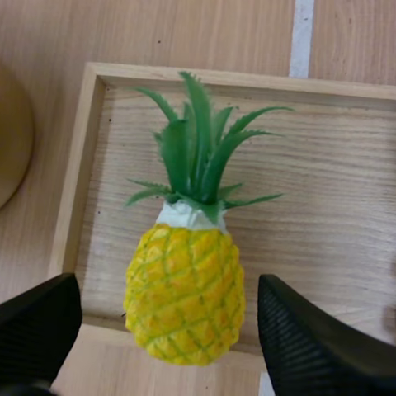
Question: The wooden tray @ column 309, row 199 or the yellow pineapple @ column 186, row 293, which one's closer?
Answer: yellow pineapple

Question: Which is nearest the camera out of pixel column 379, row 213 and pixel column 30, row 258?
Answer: pixel column 379, row 213

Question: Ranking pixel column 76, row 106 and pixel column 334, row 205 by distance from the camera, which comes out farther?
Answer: pixel column 76, row 106

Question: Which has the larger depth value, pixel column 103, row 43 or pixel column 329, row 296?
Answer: pixel column 103, row 43

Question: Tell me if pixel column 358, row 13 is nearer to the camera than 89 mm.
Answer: No.

